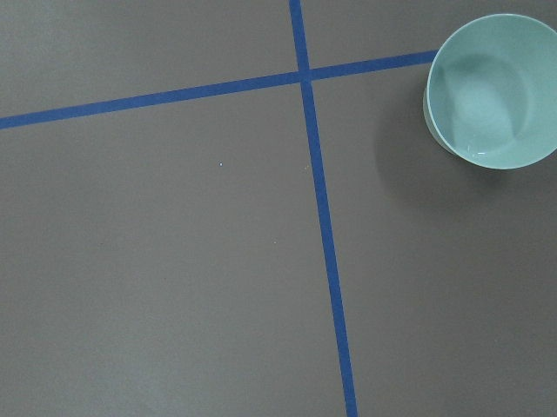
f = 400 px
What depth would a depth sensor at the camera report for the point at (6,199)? 38.3 centimetres.
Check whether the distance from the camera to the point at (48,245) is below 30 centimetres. No.
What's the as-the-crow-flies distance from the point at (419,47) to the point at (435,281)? 21.4 centimetres.
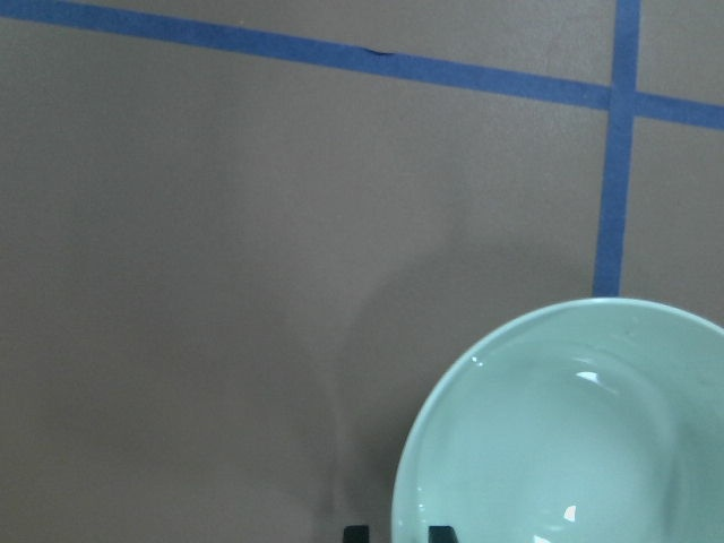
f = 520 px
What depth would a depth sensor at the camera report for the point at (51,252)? 18.8 centimetres.
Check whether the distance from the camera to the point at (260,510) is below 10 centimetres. No.
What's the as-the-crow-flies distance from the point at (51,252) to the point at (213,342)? 6.7 centimetres.
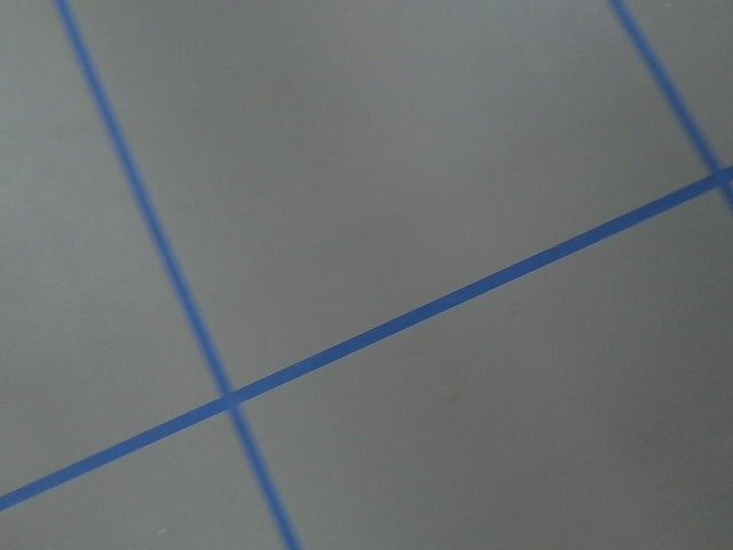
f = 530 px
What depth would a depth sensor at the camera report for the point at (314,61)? 42.9 centimetres.
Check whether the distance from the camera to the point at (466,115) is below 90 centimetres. Yes.
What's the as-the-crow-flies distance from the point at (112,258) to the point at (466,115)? 30.4 centimetres.
